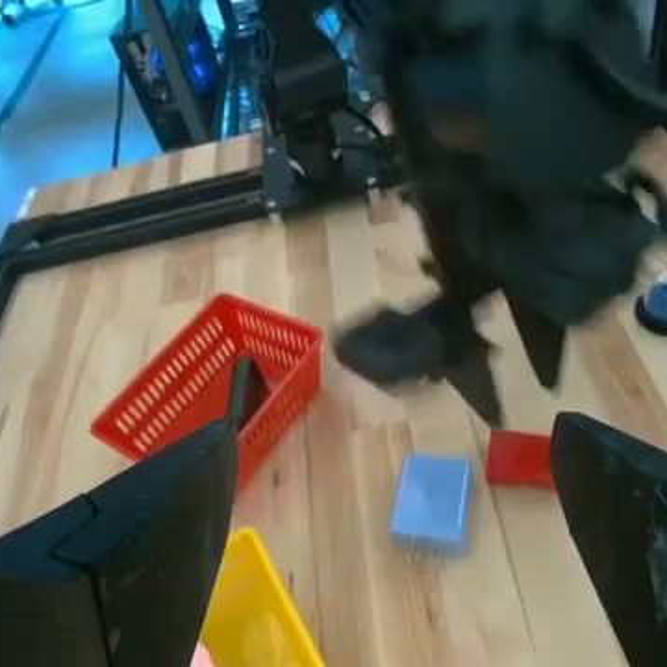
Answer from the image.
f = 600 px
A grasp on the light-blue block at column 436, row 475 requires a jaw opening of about 4.3 cm.
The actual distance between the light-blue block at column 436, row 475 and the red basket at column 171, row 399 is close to 22.1 cm.
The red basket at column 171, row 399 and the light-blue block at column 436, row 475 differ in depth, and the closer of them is the light-blue block.
